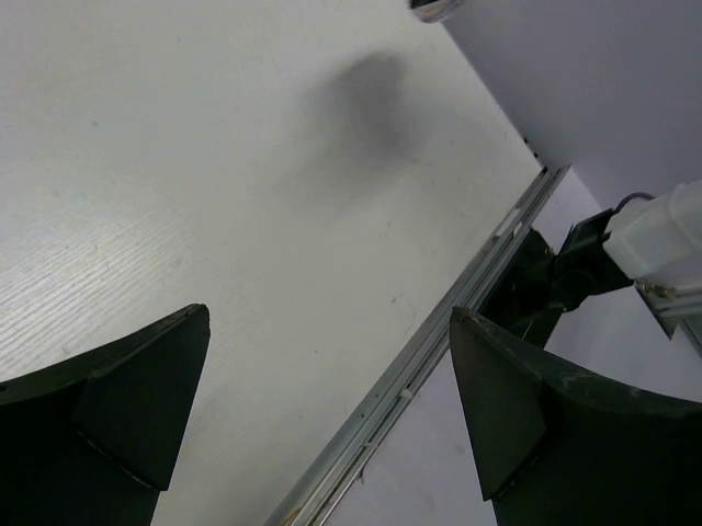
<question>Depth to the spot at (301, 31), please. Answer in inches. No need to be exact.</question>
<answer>20 in</answer>
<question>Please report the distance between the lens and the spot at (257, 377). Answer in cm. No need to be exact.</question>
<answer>37 cm</answer>
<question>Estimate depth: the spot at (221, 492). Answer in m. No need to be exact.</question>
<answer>0.33 m</answer>
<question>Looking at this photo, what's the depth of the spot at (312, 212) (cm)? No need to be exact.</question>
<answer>44 cm</answer>
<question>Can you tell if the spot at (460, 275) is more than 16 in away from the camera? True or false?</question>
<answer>True</answer>
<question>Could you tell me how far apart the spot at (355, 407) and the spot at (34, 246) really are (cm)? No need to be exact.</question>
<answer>30 cm</answer>
